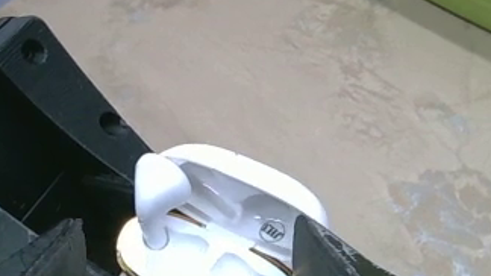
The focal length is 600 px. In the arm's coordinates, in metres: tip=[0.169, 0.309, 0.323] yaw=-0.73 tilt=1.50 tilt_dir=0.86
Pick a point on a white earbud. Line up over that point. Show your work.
White earbud: at (161, 187)
Going straight down, the gripper lands at: (199, 255)
Offset right in the picture ~ -0.006 m
Offset up in the picture ~ 0.012 m
Picture right, in the arm's axes = (cos(yaw), sin(yaw)) = (cos(-0.73), sin(-0.73)) = (0.745, -0.667)
Picture up, in the arm's axes = (-sin(yaw), cos(yaw)) = (0.667, 0.745)
Move = offset right * picture right + offset up * picture up = -0.006 * (0.745, -0.667) + 0.012 * (0.667, 0.745) = (0.004, 0.013) m
Goal = tip + move = (0.169, 0.309) + (0.004, 0.013) = (0.173, 0.322) m
Distance to move = sqrt(0.004**2 + 0.013**2) = 0.014 m
Lined up before moving (within 0.02 m)? 0.014 < 0.02, so yes
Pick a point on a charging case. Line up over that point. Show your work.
Charging case: at (222, 270)
Going straight down, the gripper lands at: (199, 255)
Offset right in the picture ~ 0.006 m
Offset up in the picture ~ -0.004 m
Picture right, in the arm's axes = (cos(yaw), sin(yaw)) = (cos(-0.73), sin(-0.73)) = (0.745, -0.667)
Picture up, in the arm's axes = (-sin(yaw), cos(yaw)) = (0.667, 0.745)
Move = offset right * picture right + offset up * picture up = 0.006 * (0.745, -0.667) + (-0.004) * (0.667, 0.745) = (0.002, -0.007) m
Goal = tip + move = (0.169, 0.309) + (0.002, -0.007) = (0.171, 0.302) m
Distance to move = sqrt(0.002**2 + (-0.007)**2) = 0.007 m
Lined up before moving (within 0.02 m)? 0.007 < 0.02, so yes
